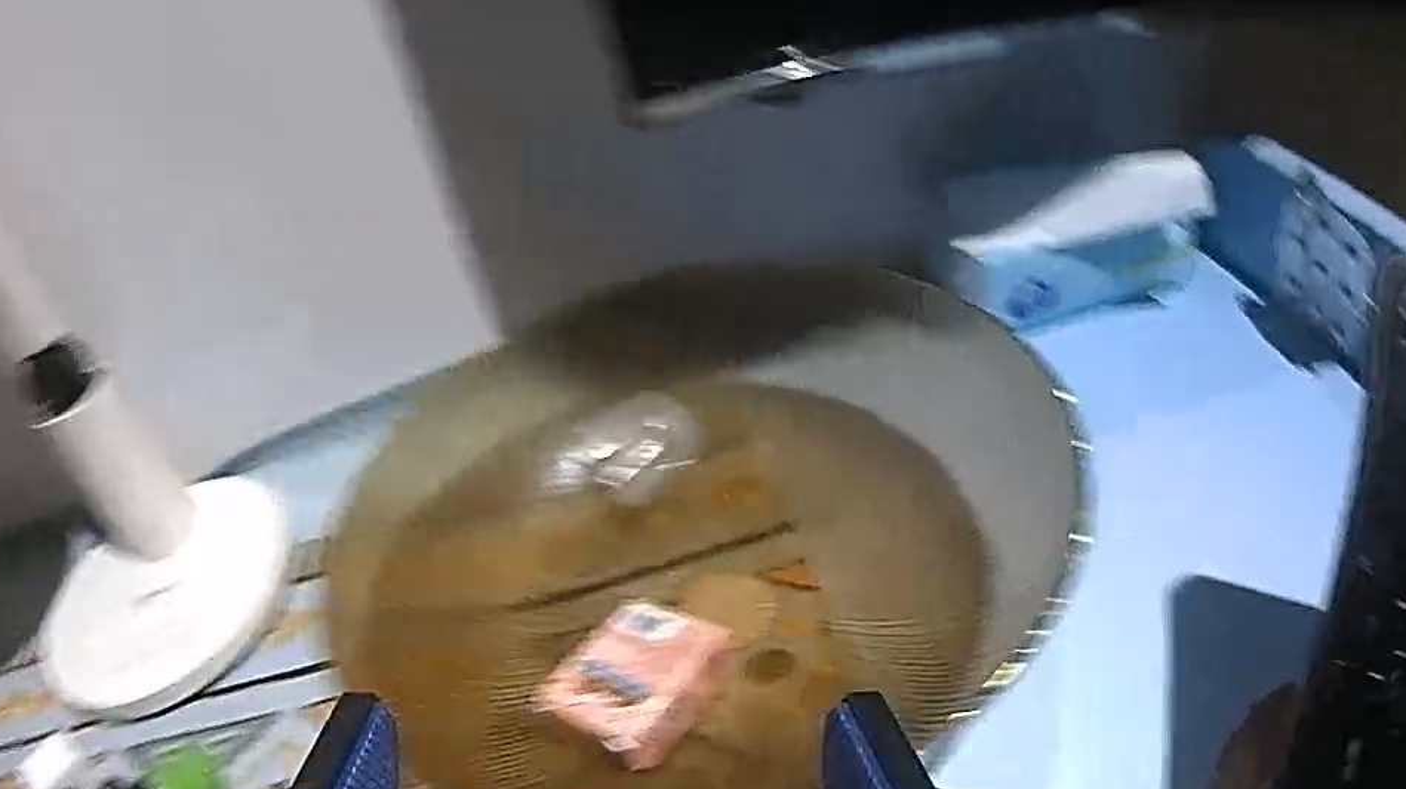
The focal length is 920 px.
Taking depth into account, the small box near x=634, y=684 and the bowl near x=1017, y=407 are 167 mm apart.
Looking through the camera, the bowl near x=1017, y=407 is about 304 mm away.
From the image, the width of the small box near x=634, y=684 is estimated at 47 mm.
